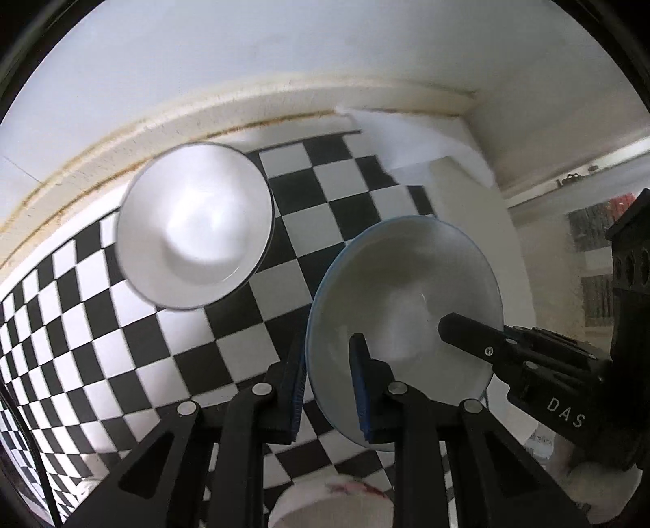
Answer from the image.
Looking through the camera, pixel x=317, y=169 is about 208 mm away.
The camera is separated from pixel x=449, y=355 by 148 mm.
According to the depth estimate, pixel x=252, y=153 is 197 mm from the camera.
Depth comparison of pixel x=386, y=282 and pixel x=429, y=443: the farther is pixel x=386, y=282.
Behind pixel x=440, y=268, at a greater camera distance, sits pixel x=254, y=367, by 35 mm.
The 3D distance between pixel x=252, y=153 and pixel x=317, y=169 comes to 61 mm.
